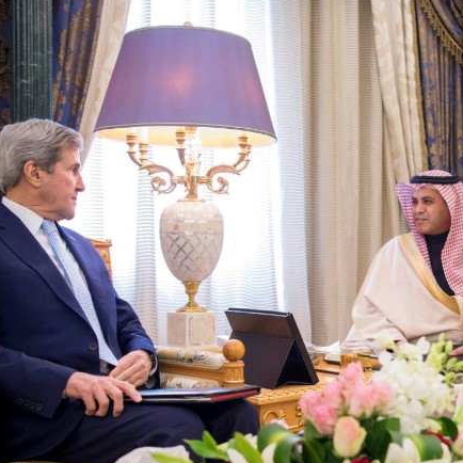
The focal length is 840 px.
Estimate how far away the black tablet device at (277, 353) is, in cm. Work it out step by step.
Edges: (225, 311), (317, 382)
True size: about 40.8 cm
Size in pixels = sqrt((317 - 225)^2 + (382 - 311)^2) = 116 px
Distance from the camera = focal length * true size / size in pixels = 840 * 40.8 / 116 = 295.4 cm
